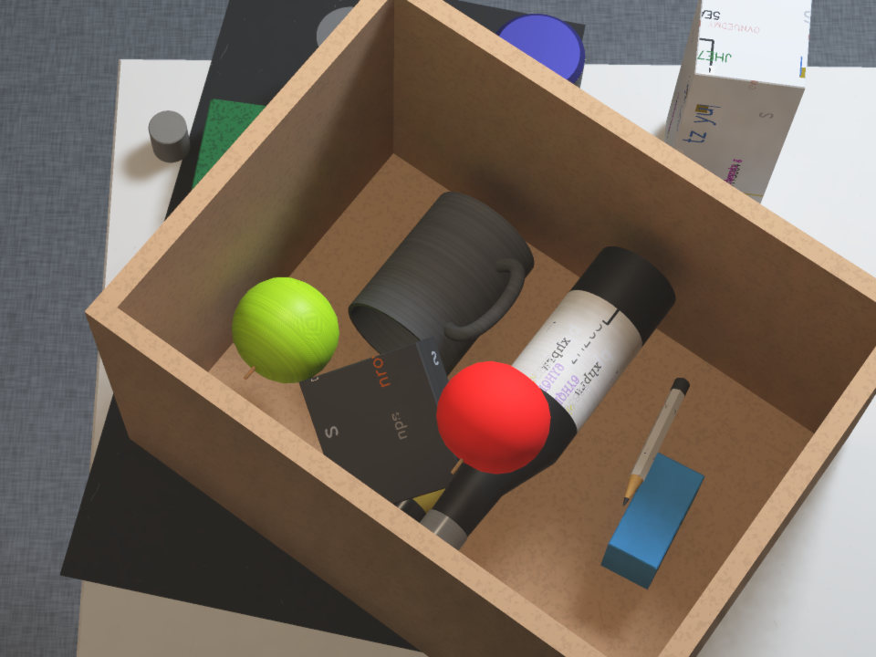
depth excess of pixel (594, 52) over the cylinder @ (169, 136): 0.96 m
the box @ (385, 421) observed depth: 1.27 m
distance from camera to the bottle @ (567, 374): 1.24 m
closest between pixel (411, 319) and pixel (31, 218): pixel (411, 319)
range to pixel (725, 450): 1.37 m
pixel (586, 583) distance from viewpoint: 1.33 m
